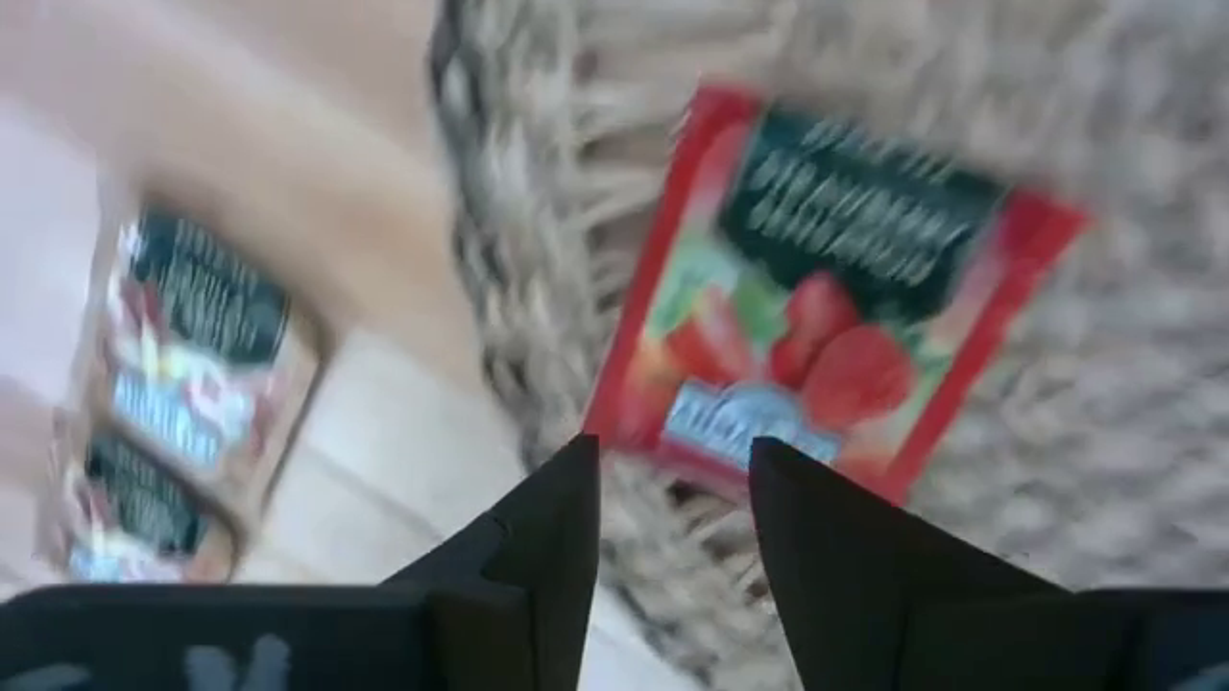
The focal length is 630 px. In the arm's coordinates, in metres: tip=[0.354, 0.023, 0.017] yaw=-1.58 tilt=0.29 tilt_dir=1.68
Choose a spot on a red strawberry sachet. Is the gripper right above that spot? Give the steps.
Red strawberry sachet: pixel (847, 260)
Going straight down, the gripper lands at: (689, 425)
Gap right in the image ≈ 0.025 m
Gap up in the image ≈ 0.033 m
Image right, in the arm's axes = (cos(yaw), sin(yaw)) = (cos(-1.58), sin(-1.58)) = (-0.009, -1.000)
Image up, in the arm's axes = (-sin(yaw), cos(yaw)) = (1.000, -0.009)
Move = gap right * image right + gap up * image up = 0.025 * (-0.009, -1.000) + 0.033 * (1.000, -0.009) = (0.033, -0.025) m
Goal = tip + move = (0.354, 0.023) + (0.033, -0.025) = (0.387, -0.002) m
Distance to move = sqrt(0.033^2 + (-0.025)^2) = 0.041 m
Lined up (within 0.02 m)? 0.041 >= 0.02, so no
